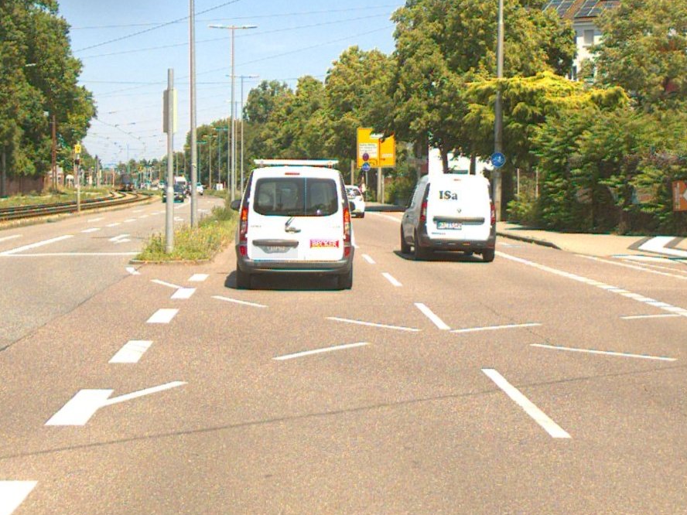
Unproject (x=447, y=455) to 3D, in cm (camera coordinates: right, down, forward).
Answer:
(59, 106, 712)

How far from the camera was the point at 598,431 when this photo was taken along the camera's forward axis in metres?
7.83

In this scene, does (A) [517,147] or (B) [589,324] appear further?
(A) [517,147]

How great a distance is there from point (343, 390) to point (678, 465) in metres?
3.17

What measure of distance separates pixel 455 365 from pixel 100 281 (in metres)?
10.00

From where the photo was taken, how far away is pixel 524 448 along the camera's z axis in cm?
723

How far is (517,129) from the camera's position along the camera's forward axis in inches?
2018

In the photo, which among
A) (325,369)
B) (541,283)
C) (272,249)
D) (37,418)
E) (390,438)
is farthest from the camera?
(541,283)

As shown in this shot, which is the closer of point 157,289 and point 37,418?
point 37,418

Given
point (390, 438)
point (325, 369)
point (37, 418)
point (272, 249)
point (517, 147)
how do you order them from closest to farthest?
1. point (390, 438)
2. point (37, 418)
3. point (325, 369)
4. point (272, 249)
5. point (517, 147)

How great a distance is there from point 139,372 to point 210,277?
10388mm

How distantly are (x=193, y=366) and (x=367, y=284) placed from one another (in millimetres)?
9147

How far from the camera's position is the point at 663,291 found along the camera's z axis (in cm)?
1911

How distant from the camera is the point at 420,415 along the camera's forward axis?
27.6ft

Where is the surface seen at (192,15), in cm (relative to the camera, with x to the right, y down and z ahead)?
(-387, -592, 3163)

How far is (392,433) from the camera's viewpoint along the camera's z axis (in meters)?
7.76

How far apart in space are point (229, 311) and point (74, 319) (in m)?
2.05

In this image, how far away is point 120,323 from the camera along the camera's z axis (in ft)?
44.7

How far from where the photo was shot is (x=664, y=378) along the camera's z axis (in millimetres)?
10207

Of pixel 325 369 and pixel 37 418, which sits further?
pixel 325 369

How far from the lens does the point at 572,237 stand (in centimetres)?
3703

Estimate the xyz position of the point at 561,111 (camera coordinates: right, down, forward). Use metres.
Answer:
(7.65, -4.87, 43.79)

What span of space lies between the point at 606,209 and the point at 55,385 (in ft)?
109
